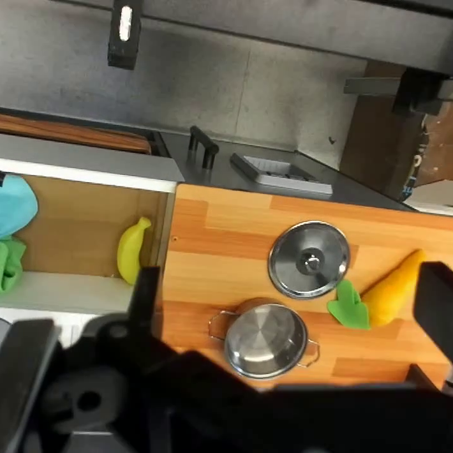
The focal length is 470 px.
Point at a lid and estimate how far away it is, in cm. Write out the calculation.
Position in the image: (309, 257)
Edges: (268, 259), (349, 259)
Size in pixels = 349 − 268 = 81 px
Real size ≈ 9.6 cm
Depth = focal length × real size ÷ size in pixels = 470 × 9.6 ÷ 81 = 55.7 cm
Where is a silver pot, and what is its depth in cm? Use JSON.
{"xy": [267, 340], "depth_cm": 55.8}
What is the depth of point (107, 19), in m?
0.957
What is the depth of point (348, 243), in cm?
53.7
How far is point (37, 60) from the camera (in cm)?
96.0
